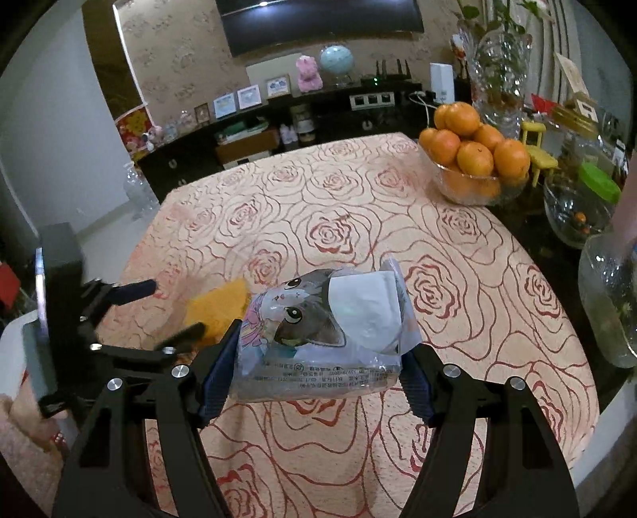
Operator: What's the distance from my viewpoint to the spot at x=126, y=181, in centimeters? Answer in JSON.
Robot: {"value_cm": 138.8}
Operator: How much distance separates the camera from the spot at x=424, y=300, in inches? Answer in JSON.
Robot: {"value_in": 8.7}
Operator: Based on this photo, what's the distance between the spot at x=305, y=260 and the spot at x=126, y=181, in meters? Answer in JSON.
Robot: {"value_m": 1.909}
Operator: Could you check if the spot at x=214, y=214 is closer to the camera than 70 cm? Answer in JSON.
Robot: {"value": true}
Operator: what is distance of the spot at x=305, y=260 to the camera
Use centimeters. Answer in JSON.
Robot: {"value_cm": 29.3}
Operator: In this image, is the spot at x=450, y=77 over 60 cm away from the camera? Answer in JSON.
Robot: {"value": true}
